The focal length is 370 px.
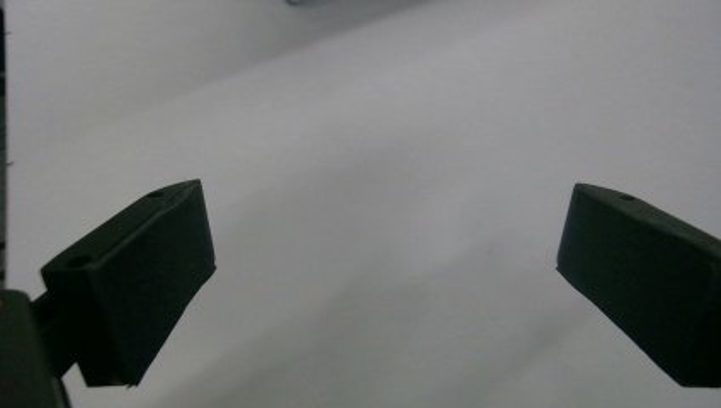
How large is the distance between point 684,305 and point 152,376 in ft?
0.482

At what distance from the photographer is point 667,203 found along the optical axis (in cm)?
15.1

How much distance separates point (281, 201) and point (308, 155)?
2.7cm

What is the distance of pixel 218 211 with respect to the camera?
0.159 metres

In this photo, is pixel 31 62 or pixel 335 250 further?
pixel 31 62

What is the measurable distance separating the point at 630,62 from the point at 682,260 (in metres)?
0.184

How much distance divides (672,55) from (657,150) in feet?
0.247

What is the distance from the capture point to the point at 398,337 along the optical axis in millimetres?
128

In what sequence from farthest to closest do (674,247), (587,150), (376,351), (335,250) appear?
(587,150) > (335,250) > (376,351) > (674,247)

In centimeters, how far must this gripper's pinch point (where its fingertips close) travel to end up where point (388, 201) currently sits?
4.7

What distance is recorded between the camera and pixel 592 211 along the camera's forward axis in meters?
0.083

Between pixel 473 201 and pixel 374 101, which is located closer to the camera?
pixel 473 201

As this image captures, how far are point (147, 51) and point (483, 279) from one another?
228mm

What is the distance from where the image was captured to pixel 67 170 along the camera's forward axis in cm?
17.6

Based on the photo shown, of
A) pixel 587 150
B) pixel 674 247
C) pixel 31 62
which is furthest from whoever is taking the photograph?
pixel 31 62

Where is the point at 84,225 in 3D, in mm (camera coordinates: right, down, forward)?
(-120, 9, 159)

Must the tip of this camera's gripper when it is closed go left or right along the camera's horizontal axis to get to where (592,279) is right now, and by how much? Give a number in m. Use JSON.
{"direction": "right", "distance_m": 0.044}

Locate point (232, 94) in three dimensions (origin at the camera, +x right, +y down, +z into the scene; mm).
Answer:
(-69, -59, 198)

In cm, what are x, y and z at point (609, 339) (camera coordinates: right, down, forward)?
(8.5, 4.6, 12.5)

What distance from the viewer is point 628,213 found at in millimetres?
75

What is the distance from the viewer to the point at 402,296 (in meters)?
0.136

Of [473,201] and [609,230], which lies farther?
[473,201]

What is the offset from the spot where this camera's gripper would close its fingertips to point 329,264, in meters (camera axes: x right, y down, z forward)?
(-0.022, 0.021, 0.032)

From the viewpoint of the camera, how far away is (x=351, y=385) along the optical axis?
0.395 ft

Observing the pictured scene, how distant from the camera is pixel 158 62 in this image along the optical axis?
0.216m

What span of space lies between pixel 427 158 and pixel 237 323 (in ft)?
0.345

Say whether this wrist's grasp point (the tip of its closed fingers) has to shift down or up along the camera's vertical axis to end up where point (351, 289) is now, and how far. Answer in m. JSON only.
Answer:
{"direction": "down", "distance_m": 0.030}
